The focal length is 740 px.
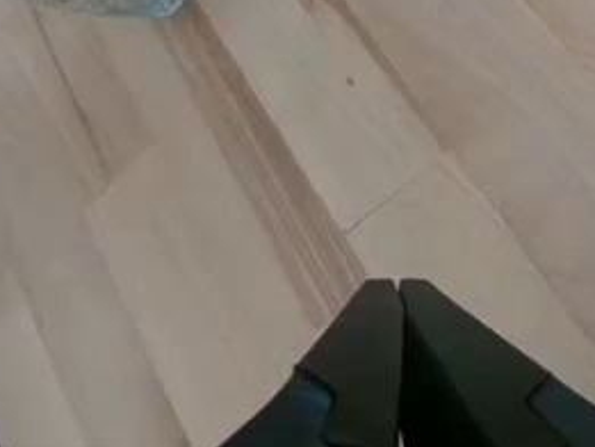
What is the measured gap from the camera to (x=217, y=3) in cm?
28.9

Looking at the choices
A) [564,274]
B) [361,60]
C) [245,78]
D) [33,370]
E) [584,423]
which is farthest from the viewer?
[33,370]

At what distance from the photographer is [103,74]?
31.6 centimetres

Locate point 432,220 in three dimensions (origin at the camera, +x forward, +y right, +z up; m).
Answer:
(0.239, 0.044, 0.001)

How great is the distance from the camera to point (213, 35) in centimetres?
28.9

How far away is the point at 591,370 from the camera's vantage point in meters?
0.213

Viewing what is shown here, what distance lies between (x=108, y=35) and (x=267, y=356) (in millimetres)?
155

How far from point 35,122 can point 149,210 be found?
0.080 metres

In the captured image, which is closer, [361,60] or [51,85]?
[361,60]

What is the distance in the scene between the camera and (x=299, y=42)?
0.269 meters

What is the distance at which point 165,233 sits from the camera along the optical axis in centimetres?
29.2

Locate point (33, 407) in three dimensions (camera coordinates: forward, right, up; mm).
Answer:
(320, -111, -77)

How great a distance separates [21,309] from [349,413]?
0.956ft

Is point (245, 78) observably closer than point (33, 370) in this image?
Yes

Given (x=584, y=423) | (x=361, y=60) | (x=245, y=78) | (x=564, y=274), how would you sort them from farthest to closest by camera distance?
(x=245, y=78) → (x=361, y=60) → (x=564, y=274) → (x=584, y=423)

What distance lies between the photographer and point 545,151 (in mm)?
223

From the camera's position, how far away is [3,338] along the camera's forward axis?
0.332 metres

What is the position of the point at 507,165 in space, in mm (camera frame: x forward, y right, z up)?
(229, 66, 19)

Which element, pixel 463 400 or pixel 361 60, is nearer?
pixel 463 400

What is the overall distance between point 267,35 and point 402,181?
8.0 centimetres

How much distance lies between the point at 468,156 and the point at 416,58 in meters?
0.039

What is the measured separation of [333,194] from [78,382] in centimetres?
13.6

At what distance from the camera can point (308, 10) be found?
10.54 inches
